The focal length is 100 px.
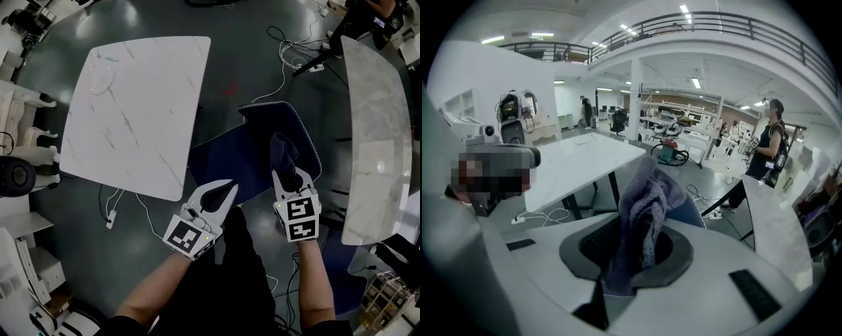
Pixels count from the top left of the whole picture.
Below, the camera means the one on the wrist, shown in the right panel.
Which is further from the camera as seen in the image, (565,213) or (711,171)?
(711,171)

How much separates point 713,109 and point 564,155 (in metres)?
2.663

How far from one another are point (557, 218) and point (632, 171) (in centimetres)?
138.0

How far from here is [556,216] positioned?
90.6 centimetres

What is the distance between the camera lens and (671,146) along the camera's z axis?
1.859 meters

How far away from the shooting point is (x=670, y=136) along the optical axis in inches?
94.40

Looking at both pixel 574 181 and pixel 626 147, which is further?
pixel 626 147

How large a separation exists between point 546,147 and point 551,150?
14.1cm

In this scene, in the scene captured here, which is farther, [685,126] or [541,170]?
[685,126]

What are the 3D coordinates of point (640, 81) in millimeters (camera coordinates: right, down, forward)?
(263, -2259, 2186)

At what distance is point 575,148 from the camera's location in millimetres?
673

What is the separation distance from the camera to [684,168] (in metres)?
1.911

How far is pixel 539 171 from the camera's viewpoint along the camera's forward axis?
41.7 centimetres

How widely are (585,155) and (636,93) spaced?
8.695ft

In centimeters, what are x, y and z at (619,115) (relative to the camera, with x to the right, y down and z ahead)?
(-49.8, -213.1, 389.2)

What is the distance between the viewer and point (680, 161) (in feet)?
6.870

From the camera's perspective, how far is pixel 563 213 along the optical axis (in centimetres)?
96.2
